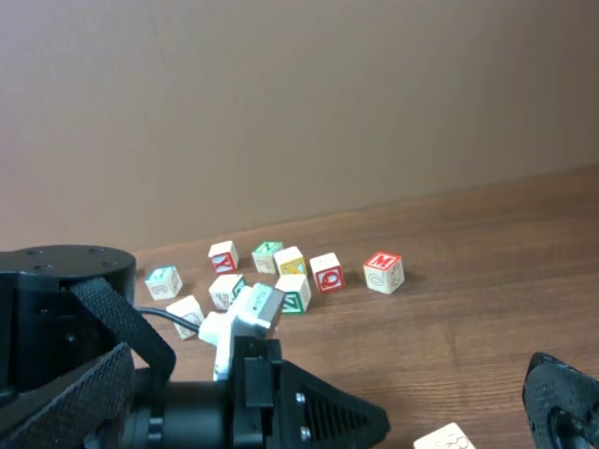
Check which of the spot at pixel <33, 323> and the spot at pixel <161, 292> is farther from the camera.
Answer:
the spot at pixel <161, 292>
